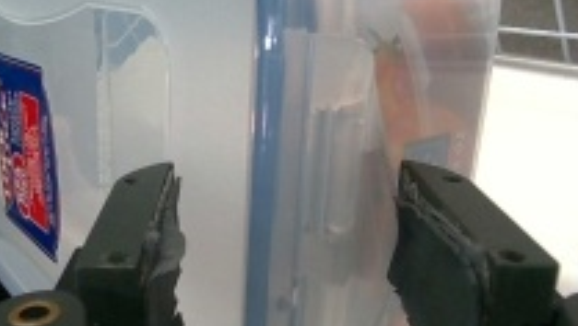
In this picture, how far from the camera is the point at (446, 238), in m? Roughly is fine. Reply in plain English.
Looking through the camera, the point at (446, 238) is about 0.09 m away.
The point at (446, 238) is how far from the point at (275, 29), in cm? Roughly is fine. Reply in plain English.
The estimated distance from the point at (446, 238) to the point at (275, 29) is 4 cm.
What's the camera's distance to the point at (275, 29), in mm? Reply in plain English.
The point at (275, 29) is at a depth of 85 mm.
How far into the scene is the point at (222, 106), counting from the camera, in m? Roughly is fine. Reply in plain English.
In this image, the depth of the point at (222, 106) is roughly 0.10 m.
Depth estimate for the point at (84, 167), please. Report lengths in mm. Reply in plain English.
The range from the camera to the point at (84, 167) is 172 mm.
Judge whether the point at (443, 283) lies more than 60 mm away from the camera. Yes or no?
Yes
